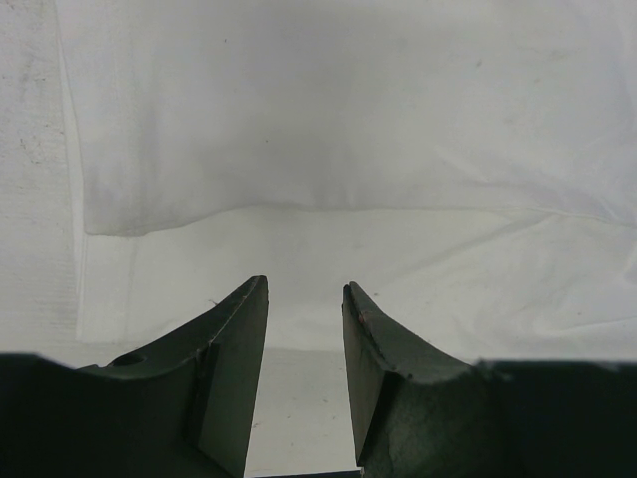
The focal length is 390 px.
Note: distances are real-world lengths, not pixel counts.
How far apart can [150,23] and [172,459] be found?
5.97 inches

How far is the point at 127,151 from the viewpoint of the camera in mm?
170

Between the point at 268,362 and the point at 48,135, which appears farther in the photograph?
the point at 268,362

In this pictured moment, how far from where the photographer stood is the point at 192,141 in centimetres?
17.4

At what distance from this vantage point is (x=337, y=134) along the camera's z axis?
0.606ft

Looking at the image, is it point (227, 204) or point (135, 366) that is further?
point (227, 204)

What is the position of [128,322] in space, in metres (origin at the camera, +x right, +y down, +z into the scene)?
(-0.104, 0.046, 0.213)

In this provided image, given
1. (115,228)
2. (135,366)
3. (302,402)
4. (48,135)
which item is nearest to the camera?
(135,366)

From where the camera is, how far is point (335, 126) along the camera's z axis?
183mm

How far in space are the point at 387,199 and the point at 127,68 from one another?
132 millimetres

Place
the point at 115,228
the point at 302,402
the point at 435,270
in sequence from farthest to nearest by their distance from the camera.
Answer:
the point at 302,402 → the point at 435,270 → the point at 115,228

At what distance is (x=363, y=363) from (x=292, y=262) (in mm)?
138

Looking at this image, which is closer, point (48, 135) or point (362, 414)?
point (362, 414)

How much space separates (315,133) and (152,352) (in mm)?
130

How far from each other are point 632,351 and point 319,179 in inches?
12.28

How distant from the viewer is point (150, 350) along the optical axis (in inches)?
3.16

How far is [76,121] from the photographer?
0.160 m

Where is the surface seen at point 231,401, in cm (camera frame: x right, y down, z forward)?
(-2.1, 3.9, 9.3)

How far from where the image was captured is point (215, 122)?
0.563ft

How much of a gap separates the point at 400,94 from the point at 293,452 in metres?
0.268

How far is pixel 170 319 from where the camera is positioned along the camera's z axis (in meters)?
0.218

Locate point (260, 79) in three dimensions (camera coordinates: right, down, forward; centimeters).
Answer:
(-2.5, -6.8, 16.7)

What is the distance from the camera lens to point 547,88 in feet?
0.631
